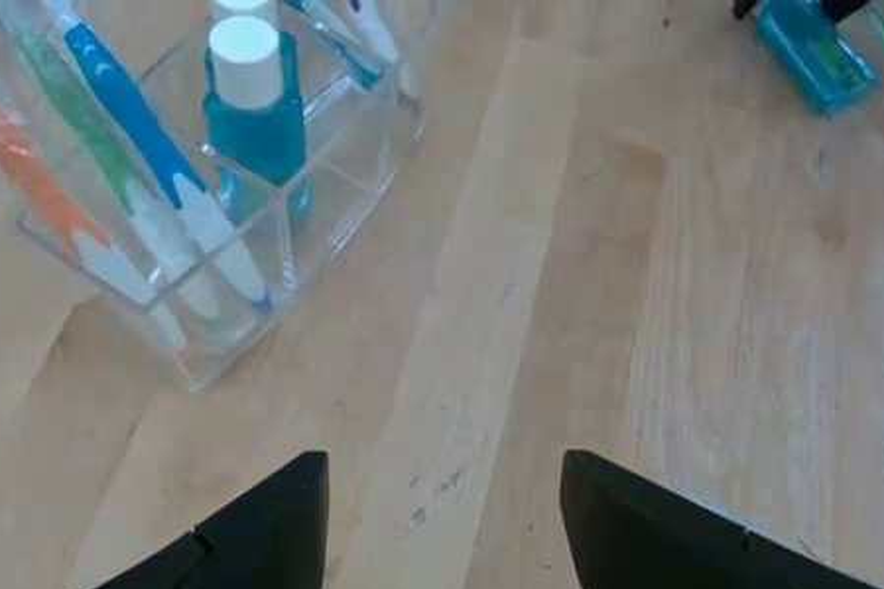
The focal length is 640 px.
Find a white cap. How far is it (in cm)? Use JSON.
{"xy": [245, 40], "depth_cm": 20.6}
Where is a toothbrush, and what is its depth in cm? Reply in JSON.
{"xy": [113, 85], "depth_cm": 19.0}
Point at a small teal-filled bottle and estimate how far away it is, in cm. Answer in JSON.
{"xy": [252, 101], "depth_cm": 21.7}
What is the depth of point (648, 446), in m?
0.266
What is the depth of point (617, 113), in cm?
32.8
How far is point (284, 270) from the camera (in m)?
0.253
